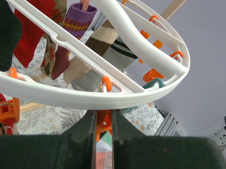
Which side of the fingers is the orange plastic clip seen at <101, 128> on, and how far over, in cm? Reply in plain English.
The left-right offset of the orange plastic clip seen at <101, 128> with respect to the end effector is 0.3 centimetres to the left.
